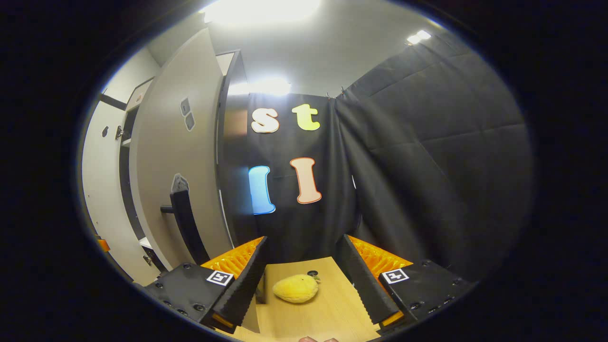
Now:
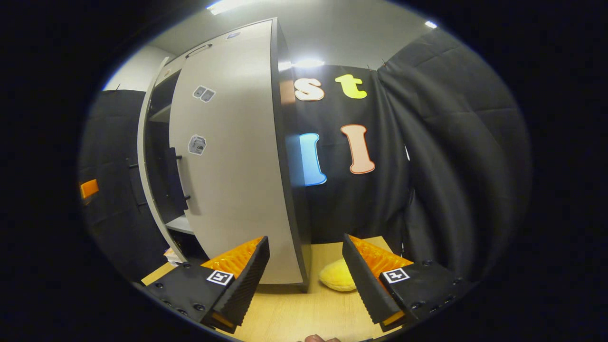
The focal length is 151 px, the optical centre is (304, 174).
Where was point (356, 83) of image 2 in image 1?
[311, 113]
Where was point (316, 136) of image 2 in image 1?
[267, 168]
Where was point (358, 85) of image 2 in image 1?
[313, 116]
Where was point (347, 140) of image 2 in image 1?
[295, 172]
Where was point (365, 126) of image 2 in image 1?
[314, 158]
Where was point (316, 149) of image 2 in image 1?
[266, 182]
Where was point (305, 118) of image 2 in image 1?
[258, 150]
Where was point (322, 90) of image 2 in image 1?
[277, 121]
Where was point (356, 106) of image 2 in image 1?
[308, 138]
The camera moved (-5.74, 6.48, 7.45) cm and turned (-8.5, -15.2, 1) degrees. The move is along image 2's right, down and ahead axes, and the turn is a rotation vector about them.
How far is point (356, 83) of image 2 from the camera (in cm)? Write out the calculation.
In image 1: (311, 113)
Lens distortion: too large to triangulate
Estimated depth ≈ 84.6 cm
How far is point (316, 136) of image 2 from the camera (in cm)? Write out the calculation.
In image 1: (267, 168)
Lens distortion: too large to triangulate
Estimated depth ≈ 77.5 cm
